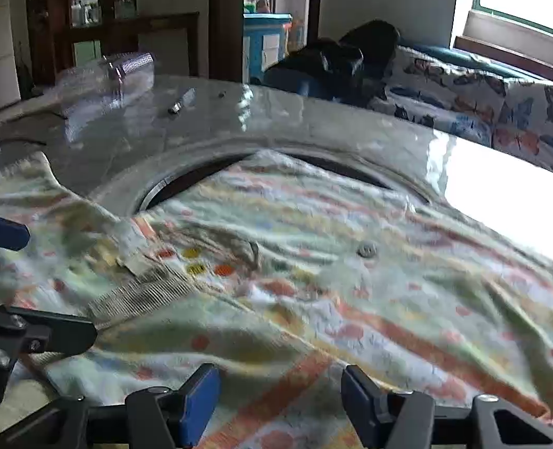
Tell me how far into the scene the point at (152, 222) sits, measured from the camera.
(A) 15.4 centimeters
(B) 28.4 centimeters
B

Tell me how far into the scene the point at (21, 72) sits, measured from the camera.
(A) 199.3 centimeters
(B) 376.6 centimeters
B

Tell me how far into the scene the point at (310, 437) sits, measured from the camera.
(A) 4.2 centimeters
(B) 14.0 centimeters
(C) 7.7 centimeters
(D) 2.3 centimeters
B

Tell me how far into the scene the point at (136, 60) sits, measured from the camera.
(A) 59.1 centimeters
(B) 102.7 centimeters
A

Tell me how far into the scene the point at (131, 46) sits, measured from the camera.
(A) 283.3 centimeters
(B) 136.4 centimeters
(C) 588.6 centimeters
A

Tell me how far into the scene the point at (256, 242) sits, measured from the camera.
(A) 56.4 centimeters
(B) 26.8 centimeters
B

